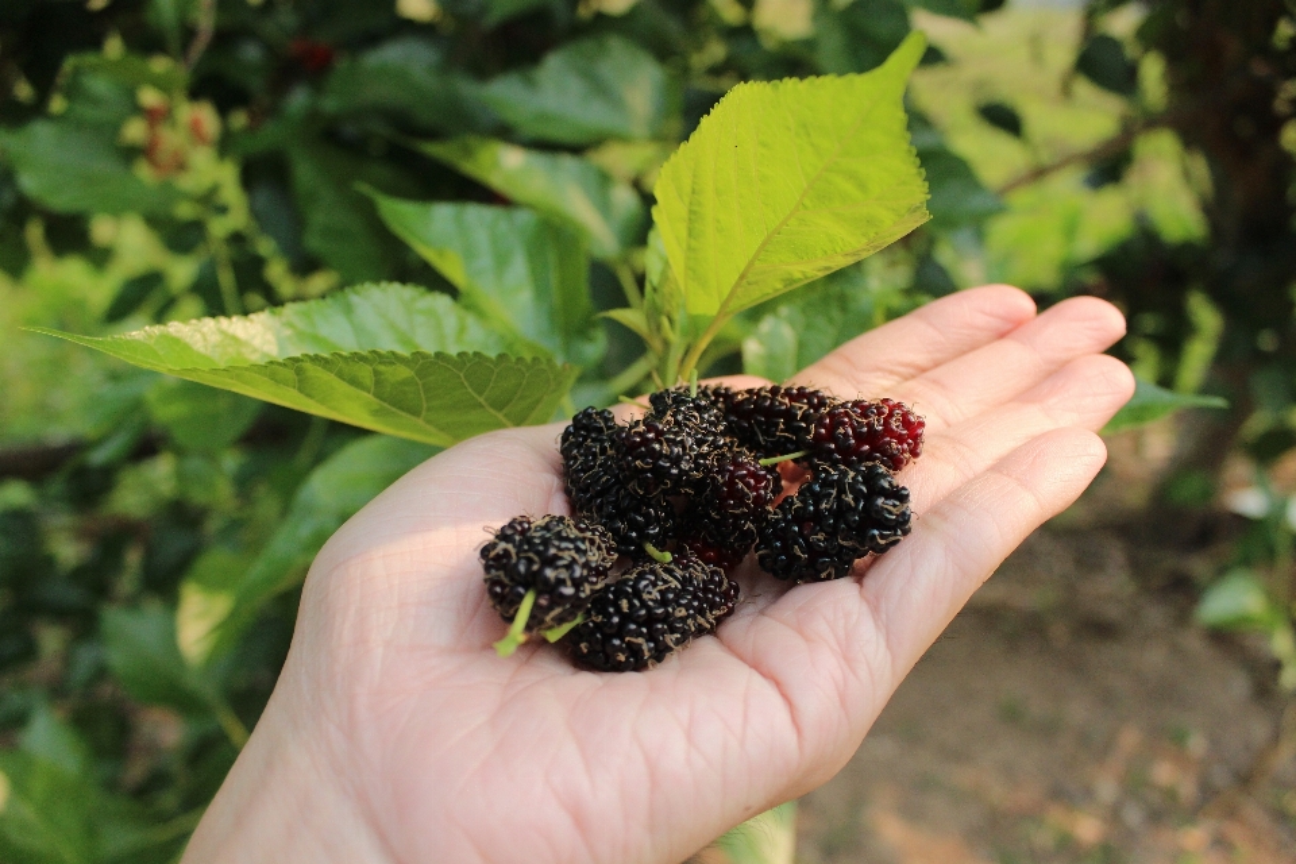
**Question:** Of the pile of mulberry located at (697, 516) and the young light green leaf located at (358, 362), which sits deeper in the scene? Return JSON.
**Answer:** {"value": "pile of mulberry"}

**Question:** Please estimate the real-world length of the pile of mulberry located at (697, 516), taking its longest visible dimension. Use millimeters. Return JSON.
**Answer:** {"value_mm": 82}

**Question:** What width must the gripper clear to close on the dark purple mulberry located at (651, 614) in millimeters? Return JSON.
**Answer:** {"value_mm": 15}

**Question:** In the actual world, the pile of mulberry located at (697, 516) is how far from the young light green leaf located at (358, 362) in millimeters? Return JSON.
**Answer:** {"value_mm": 72}

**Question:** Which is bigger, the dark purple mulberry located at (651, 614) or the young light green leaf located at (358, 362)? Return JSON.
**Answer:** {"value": "young light green leaf"}

